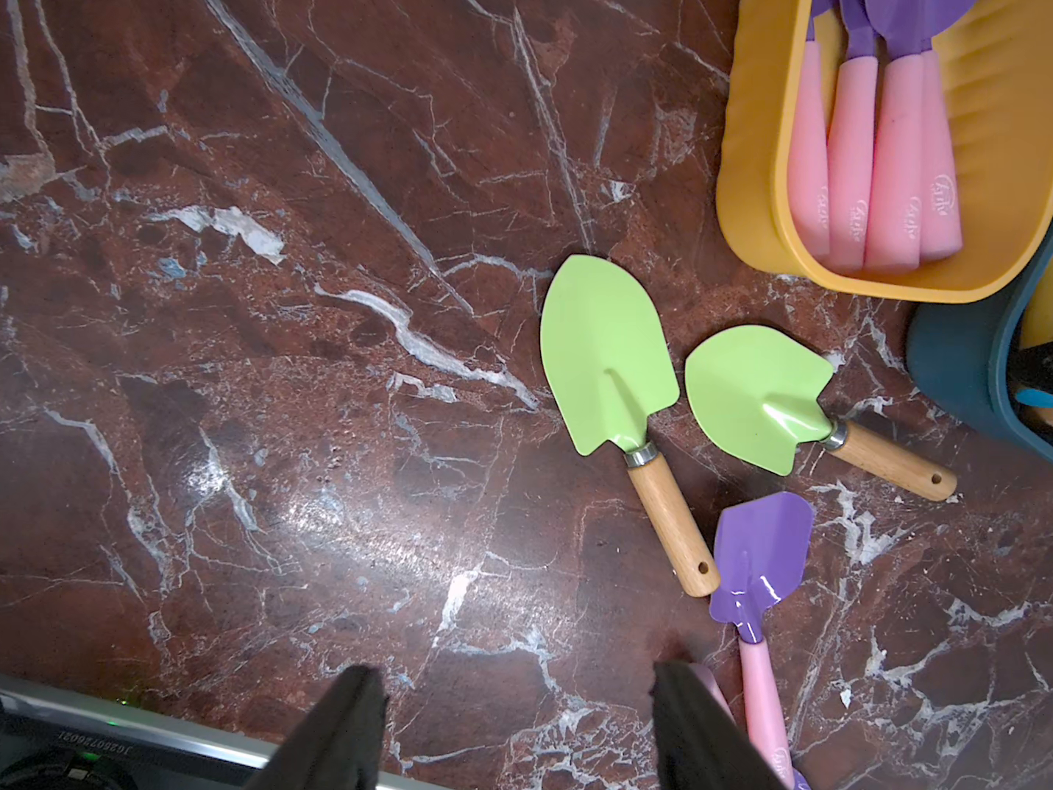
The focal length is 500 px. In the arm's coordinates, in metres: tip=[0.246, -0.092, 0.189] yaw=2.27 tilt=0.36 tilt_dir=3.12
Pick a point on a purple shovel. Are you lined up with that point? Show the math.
Purple shovel: at (765, 530)
Spot straight below the gripper: (433, 441)
Gap right in the picture ≈ 0.200 m
Gap up in the picture ≈ -0.062 m
Picture right, in the arm's axes = (cos(yaw), sin(yaw)) = (cos(2.27), sin(2.27)) = (-0.644, 0.765)
Picture up, in the arm's axes = (-sin(yaw), cos(yaw)) = (-0.765, -0.644)
Move = gap right × picture right + gap up × picture up = 0.200 × (-0.644, 0.765) + (-0.062) × (-0.765, -0.644) = (-0.081, 0.193) m
Target = tip + move = (0.246, -0.092) + (-0.081, 0.193) = (0.165, 0.101) m
Distance to move = √((-0.081)² + 0.193²) = 0.209 m
Lined up (within 0.02 m)? 0.209 ≥ 0.02, so no
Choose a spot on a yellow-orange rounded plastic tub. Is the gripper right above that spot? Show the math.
Yellow-orange rounded plastic tub: at (1020, 48)
Spot straight below the gripper: (433, 441)
Gap right in the picture ≈ 0.302 m
Gap up in the picture ≈ 0.188 m
Picture right, in the arm's axes = (cos(yaw), sin(yaw)) = (cos(2.27), sin(2.27)) = (-0.644, 0.765)
Picture up, in the arm's axes = (-sin(yaw), cos(yaw)) = (-0.765, -0.644)
Move = gap right × picture right + gap up × picture up = 0.302 × (-0.644, 0.765) + 0.188 × (-0.765, -0.644) = (-0.338, 0.110) m
Target = tip + move = (0.246, -0.092) + (-0.338, 0.110) = (-0.092, 0.018) m
Distance to move = √((-0.338)² + 0.110²) = 0.355 m
Lined up (within 0.02 m)? 0.355 ≥ 0.02, so no
